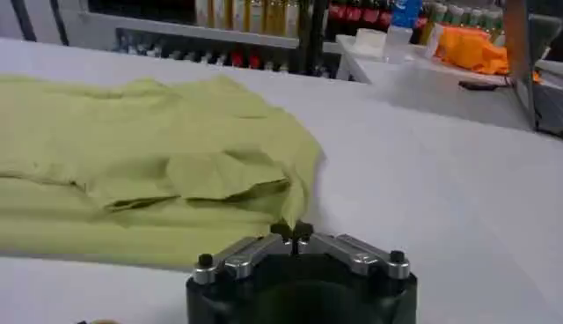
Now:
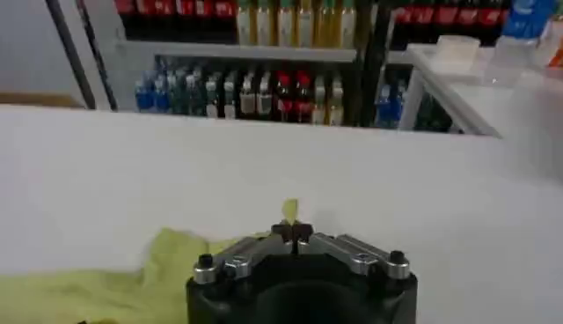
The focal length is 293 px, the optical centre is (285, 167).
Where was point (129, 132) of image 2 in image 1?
[102, 61]
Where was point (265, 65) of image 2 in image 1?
[221, 50]
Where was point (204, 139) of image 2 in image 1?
[160, 69]
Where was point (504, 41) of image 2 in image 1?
[391, 29]
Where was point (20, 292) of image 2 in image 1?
[39, 117]
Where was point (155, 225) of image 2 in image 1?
[124, 101]
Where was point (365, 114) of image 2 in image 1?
hidden
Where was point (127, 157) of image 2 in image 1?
[101, 73]
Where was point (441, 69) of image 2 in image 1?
[354, 50]
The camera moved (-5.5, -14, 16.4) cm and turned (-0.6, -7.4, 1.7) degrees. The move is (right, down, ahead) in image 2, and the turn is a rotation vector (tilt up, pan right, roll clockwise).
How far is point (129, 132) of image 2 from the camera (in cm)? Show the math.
Match in image 1: (102, 61)
Lens distortion: small
Without the rotation = (102, 61) rotated by (0.6, 7.4, -1.7) degrees = (148, 69)
Shift in y = 69 - 132 = -63 px
Pixels from centre = 69 - 167 = -98 px
Depth = (focal length × move down - pixels from centre × move ahead) / shift = (293 × (-14) - (-98) × 16.4) / (-63) = (-4102 - (-1607.2)) / (-63) = -2494.8 / (-63) = 39.6 cm
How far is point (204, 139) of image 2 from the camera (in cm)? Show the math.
Match in image 1: (160, 69)
Lens distortion: small
Without the rotation = (160, 69) rotated by (0.6, 7.4, -1.7) degrees = (200, 73)
Shift in y = 73 - 139 = -66 px
Pixels from centre = 73 - 167 = -94 px
Depth = (focal length × move down - pixels from centre × move ahead) / shift = (293 × (-14) - (-94) × 16.4) / (-66) = (-4102 - (-1541.6)) / (-66) = -2560.4 / (-66) = 38.8 cm
